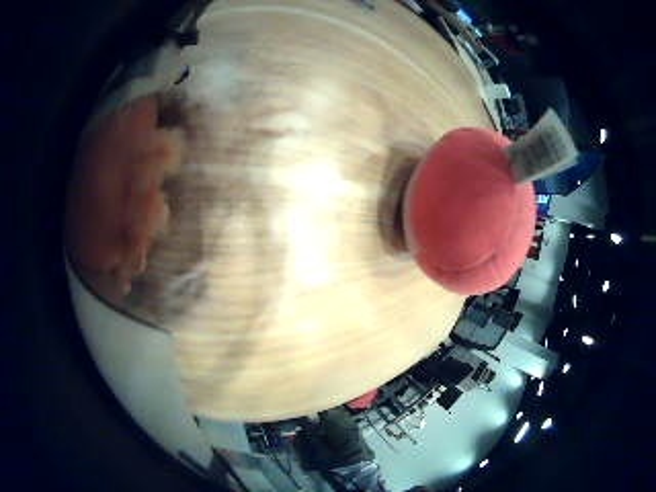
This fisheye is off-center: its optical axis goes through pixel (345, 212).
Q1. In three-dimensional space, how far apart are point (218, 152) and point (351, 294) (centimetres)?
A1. ~12.7 centimetres

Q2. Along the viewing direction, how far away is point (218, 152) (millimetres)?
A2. ~61 millimetres

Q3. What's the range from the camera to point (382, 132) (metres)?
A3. ~0.104 metres

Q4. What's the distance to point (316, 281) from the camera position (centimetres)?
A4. ~9.9 centimetres

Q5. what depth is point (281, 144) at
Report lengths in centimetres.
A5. ~7.5 centimetres

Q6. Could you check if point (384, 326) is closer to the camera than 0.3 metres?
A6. Yes

